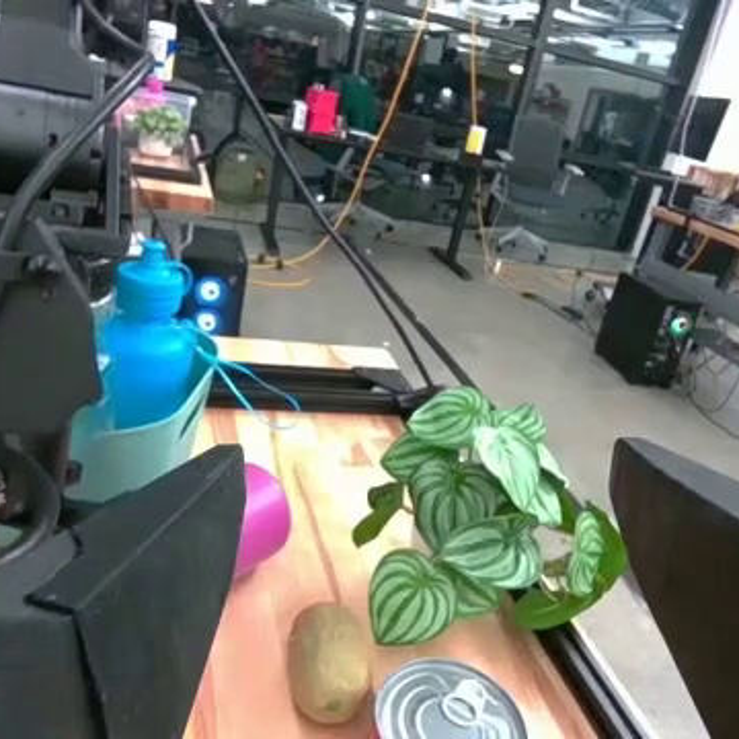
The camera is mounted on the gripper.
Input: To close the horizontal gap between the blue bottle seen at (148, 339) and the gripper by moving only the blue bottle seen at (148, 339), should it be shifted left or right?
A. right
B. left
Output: A.
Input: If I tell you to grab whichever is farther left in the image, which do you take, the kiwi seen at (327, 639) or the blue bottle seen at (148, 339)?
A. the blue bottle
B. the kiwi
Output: A.
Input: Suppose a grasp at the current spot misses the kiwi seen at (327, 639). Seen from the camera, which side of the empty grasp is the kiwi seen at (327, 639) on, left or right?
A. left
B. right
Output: A.
